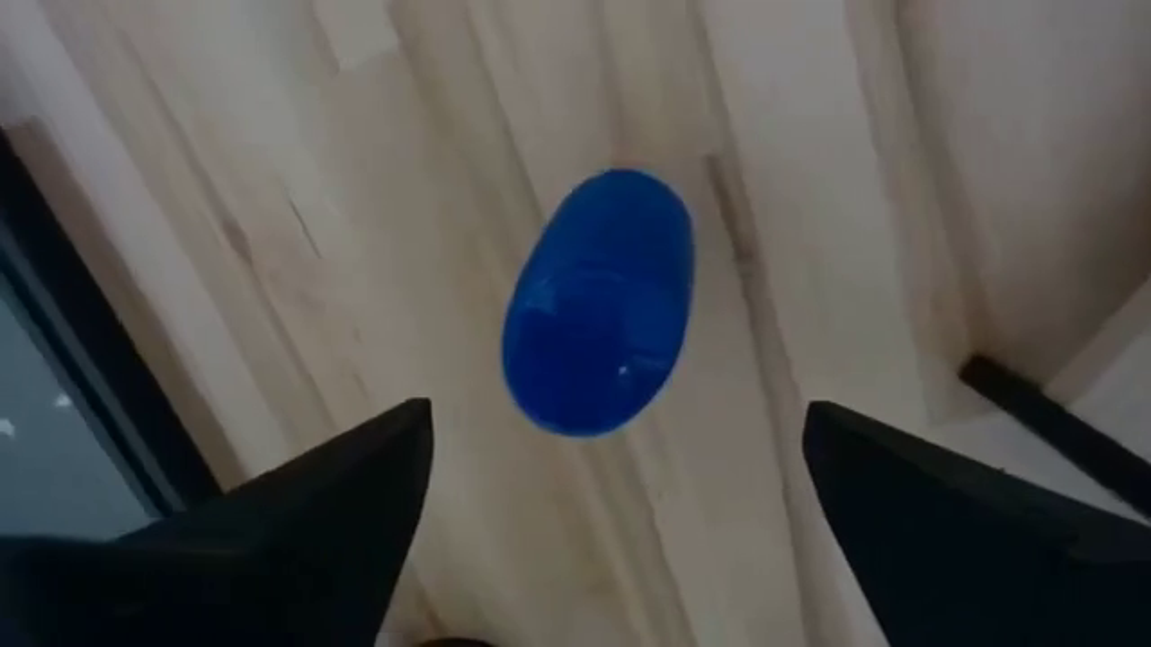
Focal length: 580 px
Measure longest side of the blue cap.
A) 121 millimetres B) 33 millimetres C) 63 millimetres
C)
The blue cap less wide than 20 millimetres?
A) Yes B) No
B)
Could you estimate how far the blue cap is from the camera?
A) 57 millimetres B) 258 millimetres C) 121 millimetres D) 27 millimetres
C)
